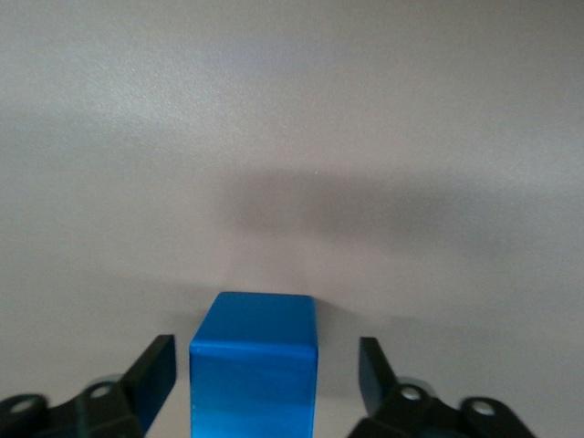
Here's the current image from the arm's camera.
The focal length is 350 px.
What is the distance between the camera and the surface at (433, 256)? (in millimeters) No need to be exact.
Approximately 172 millimetres.
dist the blue block @ (254, 366) to the surface at (338, 377)? (in millimeters) No need to be exact.
Straight line: 72 millimetres.
If I'm looking through this camera, how far away is the surface at (219, 185)? (in millimeters) No need to be exact.
It's 167 millimetres away.
Can you measure the surface at (73, 319) to the surface at (219, 185)? (in millimeters) No need to be exact.
The distance is about 105 millimetres.
Can you tell how far the blue block @ (254, 366) is from the camera? (in millimeters) No need to be exact.
Estimated at 131 millimetres.
distance camera the surface at (115, 237)
(in millimeters) No need to be exact.
Its depth is about 172 millimetres.
